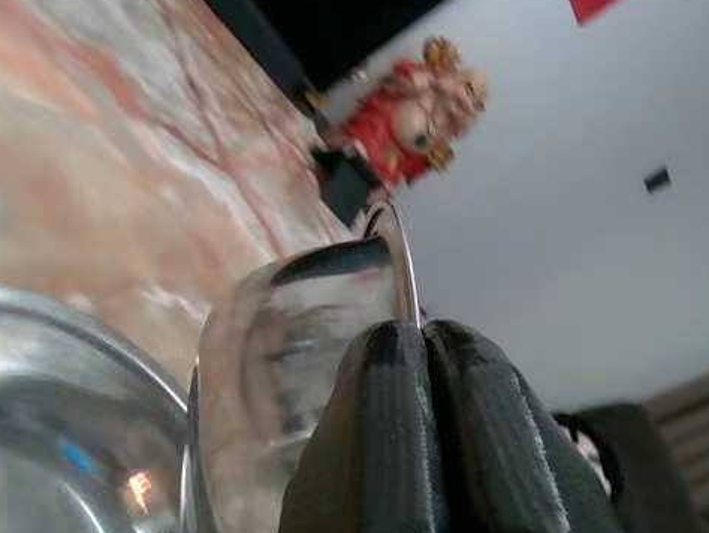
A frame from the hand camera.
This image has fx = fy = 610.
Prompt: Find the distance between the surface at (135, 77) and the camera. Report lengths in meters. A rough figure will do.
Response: Maybe 0.45 m.

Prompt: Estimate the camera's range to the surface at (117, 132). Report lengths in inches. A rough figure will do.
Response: Around 15 in.

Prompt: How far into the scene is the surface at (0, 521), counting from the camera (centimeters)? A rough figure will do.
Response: 17 cm from the camera.

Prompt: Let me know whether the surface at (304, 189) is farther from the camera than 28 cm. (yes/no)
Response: Yes

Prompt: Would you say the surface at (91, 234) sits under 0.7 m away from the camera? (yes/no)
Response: Yes

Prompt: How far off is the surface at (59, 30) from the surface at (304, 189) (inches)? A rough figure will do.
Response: Somewhere around 13 in.

